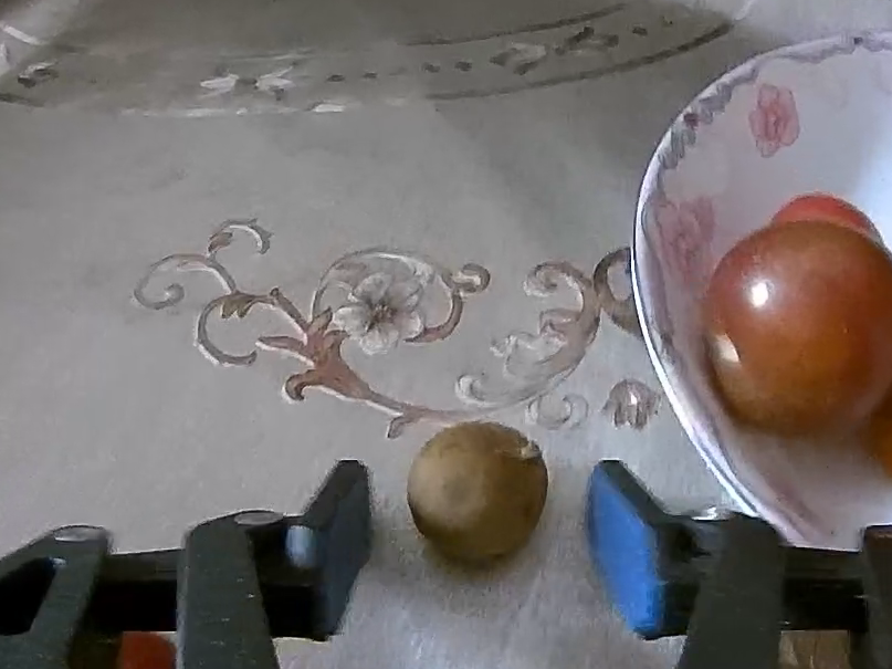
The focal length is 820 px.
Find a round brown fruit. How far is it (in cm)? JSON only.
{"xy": [474, 489], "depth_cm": 15.1}
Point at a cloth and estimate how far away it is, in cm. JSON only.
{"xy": [81, 239], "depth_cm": 22.4}
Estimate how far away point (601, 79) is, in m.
0.257
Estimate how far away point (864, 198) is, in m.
0.206
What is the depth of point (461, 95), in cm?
25.5
